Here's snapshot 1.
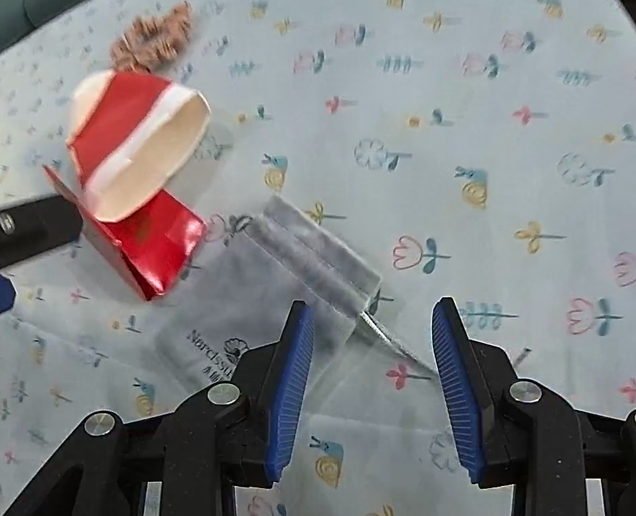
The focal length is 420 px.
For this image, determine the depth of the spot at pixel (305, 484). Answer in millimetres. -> 165 mm
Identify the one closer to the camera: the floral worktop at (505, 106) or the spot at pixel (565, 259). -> The spot at pixel (565, 259)
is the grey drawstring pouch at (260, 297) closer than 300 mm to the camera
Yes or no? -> Yes
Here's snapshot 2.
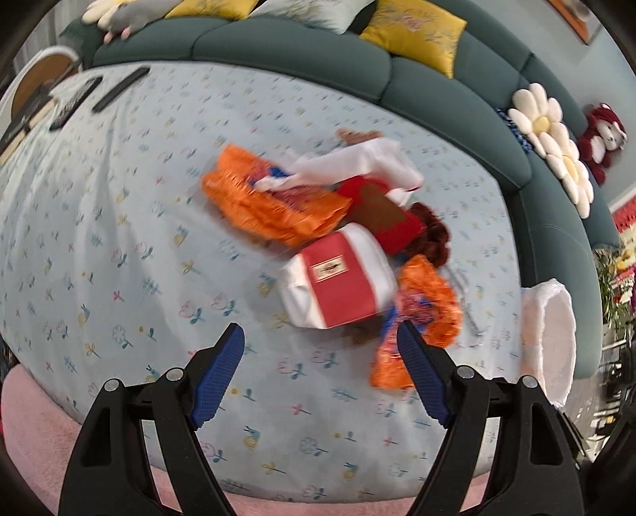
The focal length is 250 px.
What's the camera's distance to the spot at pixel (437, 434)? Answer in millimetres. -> 195 mm
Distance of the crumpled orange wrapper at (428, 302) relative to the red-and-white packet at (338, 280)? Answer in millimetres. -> 85 mm
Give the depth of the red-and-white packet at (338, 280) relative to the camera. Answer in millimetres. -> 206 mm
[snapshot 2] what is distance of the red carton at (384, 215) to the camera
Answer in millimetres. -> 241 mm
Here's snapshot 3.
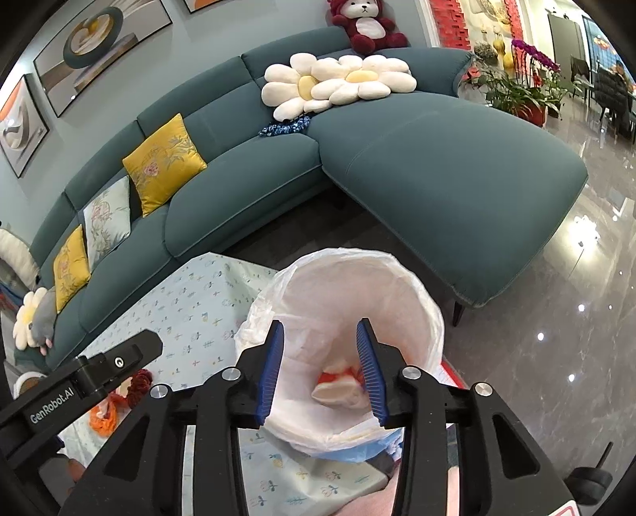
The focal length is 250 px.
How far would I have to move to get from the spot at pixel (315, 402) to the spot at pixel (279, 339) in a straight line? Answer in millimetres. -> 324 mm
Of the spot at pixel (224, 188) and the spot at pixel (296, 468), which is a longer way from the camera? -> The spot at pixel (224, 188)
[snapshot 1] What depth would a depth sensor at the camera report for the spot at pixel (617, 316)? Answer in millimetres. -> 144 mm
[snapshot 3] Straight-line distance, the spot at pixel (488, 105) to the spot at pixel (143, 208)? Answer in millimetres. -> 2108 mm
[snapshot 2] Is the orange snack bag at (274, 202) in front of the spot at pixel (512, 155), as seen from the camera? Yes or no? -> Yes
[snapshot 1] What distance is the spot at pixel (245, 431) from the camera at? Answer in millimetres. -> 80 mm
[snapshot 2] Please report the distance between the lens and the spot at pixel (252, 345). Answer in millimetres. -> 195 mm
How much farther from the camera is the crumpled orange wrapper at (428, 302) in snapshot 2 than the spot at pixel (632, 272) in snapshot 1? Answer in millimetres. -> 59 mm
